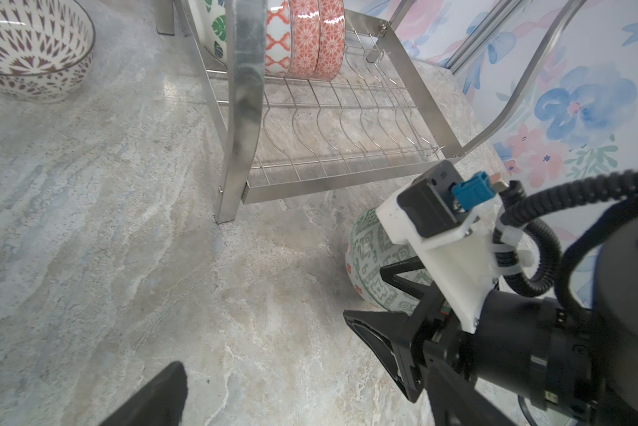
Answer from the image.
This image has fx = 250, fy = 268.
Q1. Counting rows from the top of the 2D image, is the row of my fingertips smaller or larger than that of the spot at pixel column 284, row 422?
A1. smaller

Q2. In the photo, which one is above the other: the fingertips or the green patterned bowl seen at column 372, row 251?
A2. the green patterned bowl seen at column 372, row 251

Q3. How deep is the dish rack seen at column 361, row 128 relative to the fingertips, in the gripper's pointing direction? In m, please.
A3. ~0.396m

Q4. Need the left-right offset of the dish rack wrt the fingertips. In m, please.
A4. right 0.095m

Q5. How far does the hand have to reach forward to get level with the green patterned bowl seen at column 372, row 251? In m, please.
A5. ~0.160m

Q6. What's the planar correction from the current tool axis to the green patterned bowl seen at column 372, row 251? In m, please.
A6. right 0.066m; down 0.047m

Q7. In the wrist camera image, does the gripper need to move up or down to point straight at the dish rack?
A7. up

